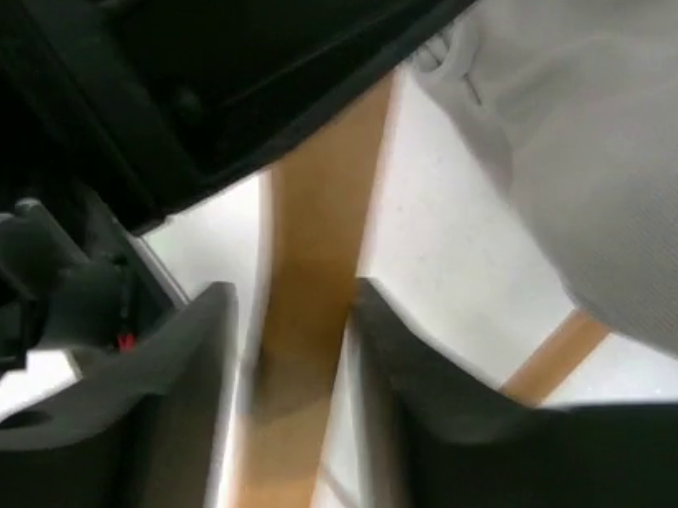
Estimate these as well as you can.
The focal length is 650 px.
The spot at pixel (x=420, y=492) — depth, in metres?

0.049 metres

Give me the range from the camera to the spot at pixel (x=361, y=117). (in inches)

4.3 inches

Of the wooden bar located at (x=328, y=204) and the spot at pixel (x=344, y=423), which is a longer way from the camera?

the spot at pixel (x=344, y=423)

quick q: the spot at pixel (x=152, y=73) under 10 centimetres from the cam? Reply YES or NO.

YES

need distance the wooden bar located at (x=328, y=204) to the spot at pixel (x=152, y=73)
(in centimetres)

5.0 centimetres

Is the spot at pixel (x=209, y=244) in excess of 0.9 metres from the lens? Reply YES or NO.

NO

